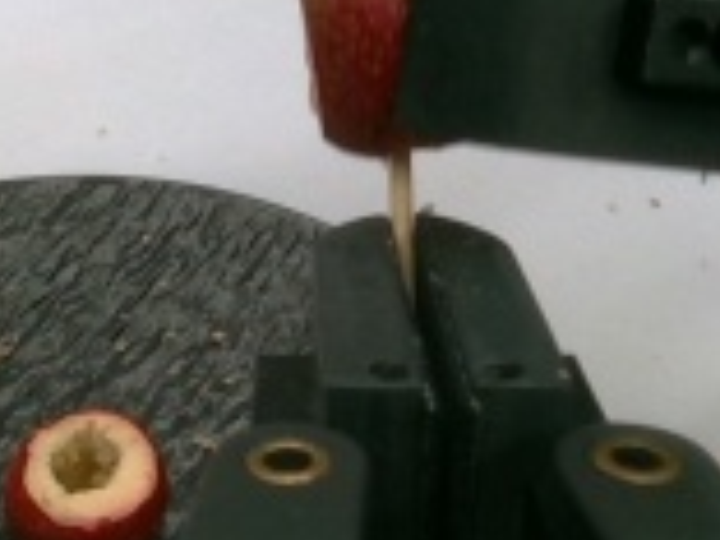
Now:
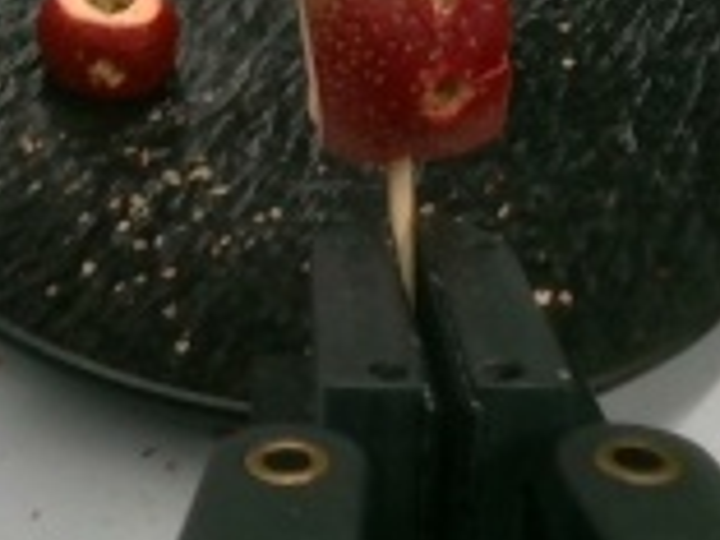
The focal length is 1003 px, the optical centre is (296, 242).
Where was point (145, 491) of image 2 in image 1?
out of view
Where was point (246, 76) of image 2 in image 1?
out of view
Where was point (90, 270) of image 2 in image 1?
out of view
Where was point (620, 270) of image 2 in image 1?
out of view
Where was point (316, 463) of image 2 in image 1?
on the gripper
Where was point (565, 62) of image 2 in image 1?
out of view
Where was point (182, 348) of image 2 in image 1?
out of view
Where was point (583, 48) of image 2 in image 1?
out of view
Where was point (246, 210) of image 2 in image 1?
out of view
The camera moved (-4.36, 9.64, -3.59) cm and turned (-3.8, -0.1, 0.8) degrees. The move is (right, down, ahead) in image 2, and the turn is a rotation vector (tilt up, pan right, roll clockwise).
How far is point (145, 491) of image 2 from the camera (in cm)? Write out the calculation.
Same point in image 1: out of view, so can't triangulate
Depth ≈ 16.5 cm
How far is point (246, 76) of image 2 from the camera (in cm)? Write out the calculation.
Same point in image 1: out of view, so can't triangulate
Depth ≈ 22.5 cm
